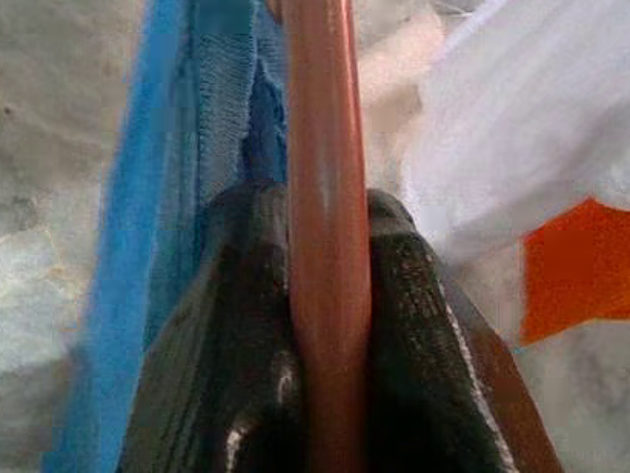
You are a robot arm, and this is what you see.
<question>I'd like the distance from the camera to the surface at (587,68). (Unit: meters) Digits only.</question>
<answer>0.689</answer>
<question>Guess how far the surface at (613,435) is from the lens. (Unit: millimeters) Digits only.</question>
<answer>953</answer>
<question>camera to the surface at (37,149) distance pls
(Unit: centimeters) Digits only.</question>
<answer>87.1</answer>
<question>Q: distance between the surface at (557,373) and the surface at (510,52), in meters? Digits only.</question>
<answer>0.486</answer>
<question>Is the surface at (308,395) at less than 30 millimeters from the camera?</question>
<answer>No</answer>
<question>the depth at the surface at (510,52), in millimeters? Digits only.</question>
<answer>818</answer>
